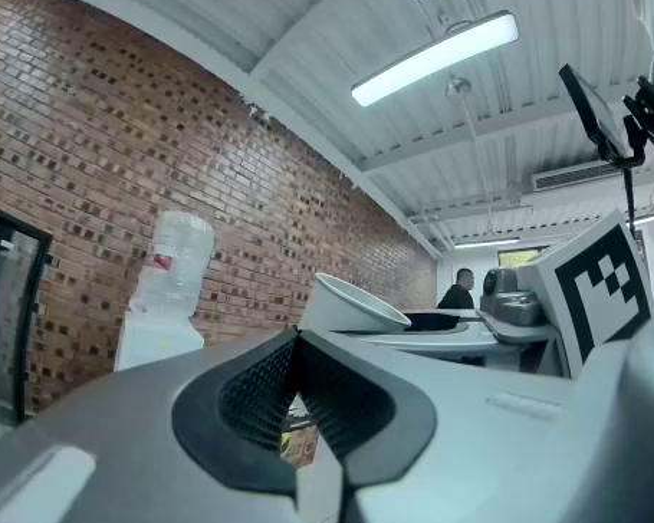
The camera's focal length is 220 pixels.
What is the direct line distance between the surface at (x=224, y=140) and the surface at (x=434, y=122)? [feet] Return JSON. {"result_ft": 6.4}
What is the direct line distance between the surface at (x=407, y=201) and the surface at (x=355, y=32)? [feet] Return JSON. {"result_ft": 8.7}
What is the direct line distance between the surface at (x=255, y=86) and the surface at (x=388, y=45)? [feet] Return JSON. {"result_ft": 3.6}
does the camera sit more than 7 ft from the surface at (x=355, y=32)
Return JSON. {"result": false}
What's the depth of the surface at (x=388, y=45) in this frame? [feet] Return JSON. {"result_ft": 3.7}
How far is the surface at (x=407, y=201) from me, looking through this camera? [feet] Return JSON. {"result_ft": 11.1}
